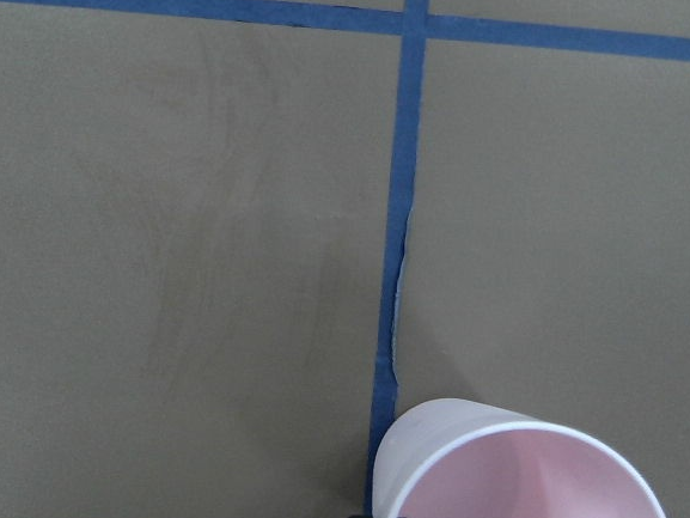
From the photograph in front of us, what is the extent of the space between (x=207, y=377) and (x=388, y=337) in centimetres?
7.3

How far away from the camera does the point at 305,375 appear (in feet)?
0.723

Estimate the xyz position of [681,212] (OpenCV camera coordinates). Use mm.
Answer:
(137, -19, 227)

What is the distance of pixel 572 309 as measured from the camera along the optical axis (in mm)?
224

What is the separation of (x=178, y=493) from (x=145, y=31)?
0.609 feet

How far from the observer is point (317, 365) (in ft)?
0.724

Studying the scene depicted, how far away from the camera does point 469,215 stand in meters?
0.225

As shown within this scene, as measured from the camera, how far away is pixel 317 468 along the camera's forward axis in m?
0.218

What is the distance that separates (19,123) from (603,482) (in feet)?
0.837

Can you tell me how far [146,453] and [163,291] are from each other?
0.064m

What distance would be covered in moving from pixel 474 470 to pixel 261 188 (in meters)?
0.139

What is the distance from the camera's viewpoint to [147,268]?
0.221m

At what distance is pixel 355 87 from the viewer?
22.7cm

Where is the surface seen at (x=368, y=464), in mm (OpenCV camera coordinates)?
(9, 80, 219)

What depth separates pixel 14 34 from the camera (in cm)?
22.5

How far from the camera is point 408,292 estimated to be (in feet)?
0.731

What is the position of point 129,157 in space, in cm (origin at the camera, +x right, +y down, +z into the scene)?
(-8.7, -4.1, 22.4)

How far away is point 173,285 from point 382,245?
84mm
